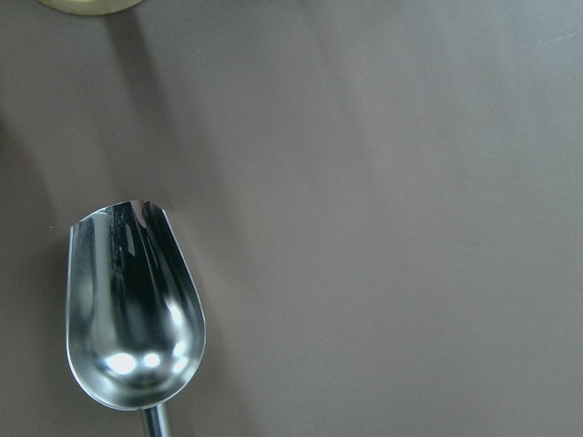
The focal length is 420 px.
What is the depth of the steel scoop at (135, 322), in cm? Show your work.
Real span ≈ 14.9 cm
Edges: (135, 200), (135, 410)
Span in pixels = 410 - 200 = 210 px
Distance = focal length · real span / span in pixels = 420 · 14.9 / 210 = 29.8 cm
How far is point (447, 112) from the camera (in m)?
0.346
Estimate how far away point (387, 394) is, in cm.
35.1
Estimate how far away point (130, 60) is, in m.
0.328
